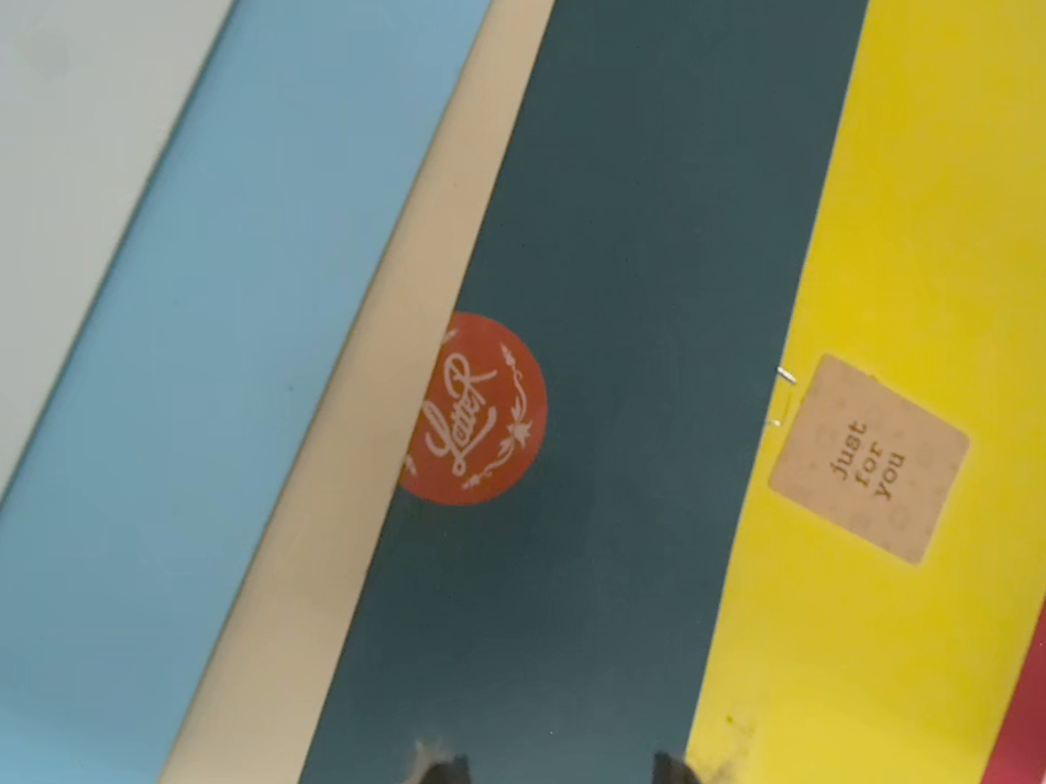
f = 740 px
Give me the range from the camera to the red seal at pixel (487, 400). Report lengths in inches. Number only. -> 5.1
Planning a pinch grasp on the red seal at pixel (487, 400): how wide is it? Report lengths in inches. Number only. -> 0.8
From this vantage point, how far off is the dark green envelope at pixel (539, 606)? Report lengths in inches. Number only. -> 5.2
